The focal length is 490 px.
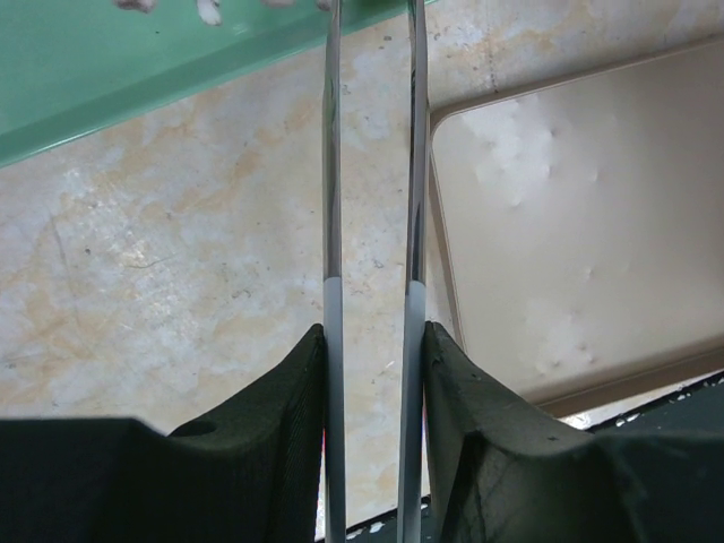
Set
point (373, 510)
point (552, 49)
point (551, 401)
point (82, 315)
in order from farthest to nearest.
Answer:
point (373, 510), point (551, 401), point (82, 315), point (552, 49)

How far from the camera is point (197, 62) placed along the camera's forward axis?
0.203m

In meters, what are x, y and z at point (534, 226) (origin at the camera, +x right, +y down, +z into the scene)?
(0.093, -0.024, 0.259)

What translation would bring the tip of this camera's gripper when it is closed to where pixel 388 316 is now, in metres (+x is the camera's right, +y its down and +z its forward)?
(0.010, 0.005, 0.122)

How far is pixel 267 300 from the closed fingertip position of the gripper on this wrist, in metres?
0.121

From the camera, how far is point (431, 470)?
10.9 cm

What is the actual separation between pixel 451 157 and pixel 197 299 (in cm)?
14.6

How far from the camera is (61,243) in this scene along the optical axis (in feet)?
0.759

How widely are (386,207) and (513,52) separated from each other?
92 mm

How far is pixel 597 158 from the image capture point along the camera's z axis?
248 mm

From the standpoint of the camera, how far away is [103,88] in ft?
0.667

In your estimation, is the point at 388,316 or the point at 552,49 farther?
the point at 388,316

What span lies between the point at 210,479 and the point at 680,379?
1.149ft

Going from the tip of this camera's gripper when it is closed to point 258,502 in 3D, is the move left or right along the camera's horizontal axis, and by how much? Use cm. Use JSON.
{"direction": "left", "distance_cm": 1.6}

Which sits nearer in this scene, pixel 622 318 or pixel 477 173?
pixel 477 173

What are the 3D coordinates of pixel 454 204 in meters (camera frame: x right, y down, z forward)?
(0.047, -0.034, 0.248)

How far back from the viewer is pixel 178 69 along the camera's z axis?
8.00 inches

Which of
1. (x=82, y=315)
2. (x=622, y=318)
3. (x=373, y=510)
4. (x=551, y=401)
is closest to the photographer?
(x=82, y=315)

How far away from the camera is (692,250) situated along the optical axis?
0.916 ft

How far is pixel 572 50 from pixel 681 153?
0.087m

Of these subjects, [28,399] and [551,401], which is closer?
[28,399]

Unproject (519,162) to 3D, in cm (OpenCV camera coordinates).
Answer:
(8.0, -5.5, 24.3)

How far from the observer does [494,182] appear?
246mm

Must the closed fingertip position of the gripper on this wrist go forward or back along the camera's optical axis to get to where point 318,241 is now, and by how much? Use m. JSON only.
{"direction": "forward", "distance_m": 0.098}

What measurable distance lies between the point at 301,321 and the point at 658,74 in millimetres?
220

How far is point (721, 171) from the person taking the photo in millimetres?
260

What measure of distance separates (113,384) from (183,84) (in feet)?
0.536
